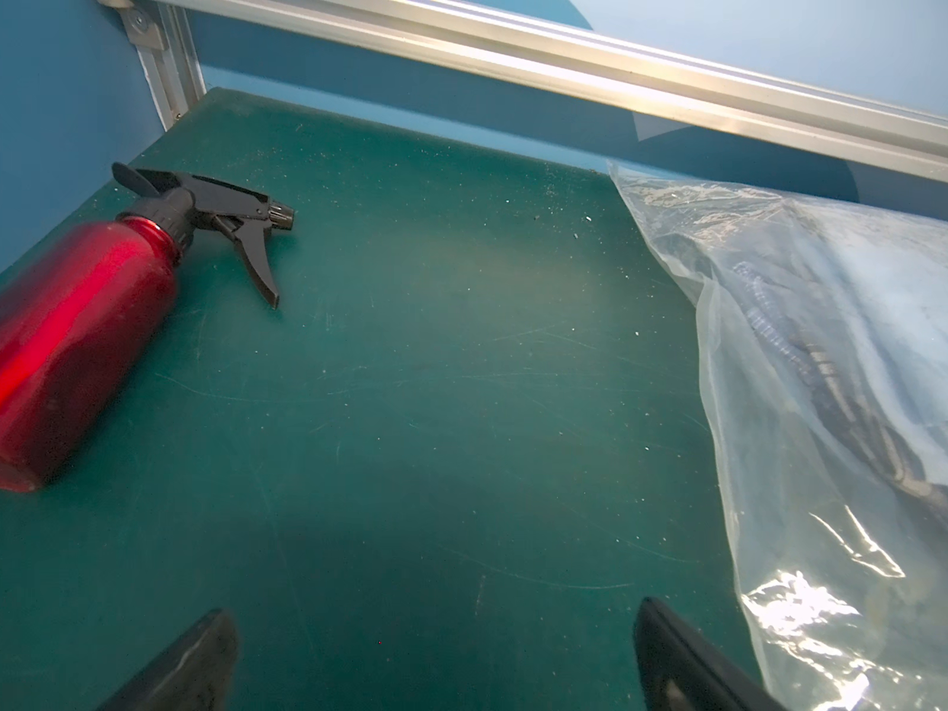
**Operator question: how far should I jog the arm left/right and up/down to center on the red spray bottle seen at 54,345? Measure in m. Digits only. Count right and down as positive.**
-0.144, -0.025

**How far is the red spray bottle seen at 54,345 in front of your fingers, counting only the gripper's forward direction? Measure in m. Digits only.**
0.074

